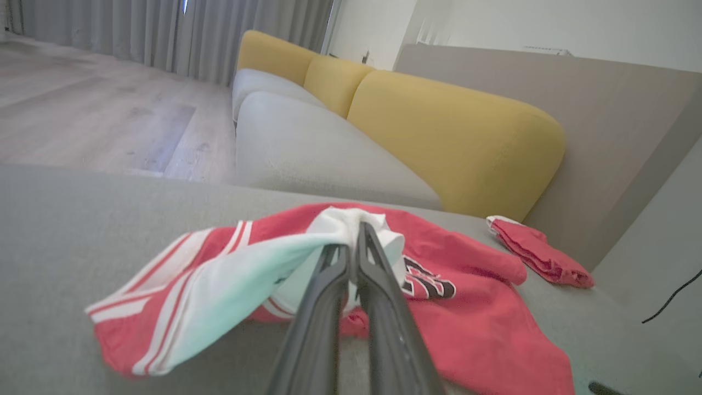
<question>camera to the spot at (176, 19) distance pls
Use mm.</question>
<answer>2665</answer>
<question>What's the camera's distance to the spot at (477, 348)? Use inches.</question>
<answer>8.8</answer>
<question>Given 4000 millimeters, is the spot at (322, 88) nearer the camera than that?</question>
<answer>yes</answer>
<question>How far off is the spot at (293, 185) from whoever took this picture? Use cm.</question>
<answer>59.1</answer>
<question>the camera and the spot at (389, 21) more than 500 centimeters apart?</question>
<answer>no</answer>
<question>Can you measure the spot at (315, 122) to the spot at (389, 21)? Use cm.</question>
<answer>142.2</answer>
